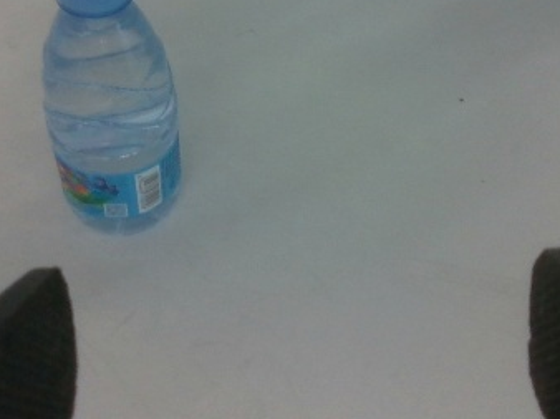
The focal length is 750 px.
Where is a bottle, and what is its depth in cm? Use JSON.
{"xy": [106, 70], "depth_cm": 34.1}
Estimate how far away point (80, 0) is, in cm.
31.2
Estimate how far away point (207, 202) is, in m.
0.449
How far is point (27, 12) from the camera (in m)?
0.573
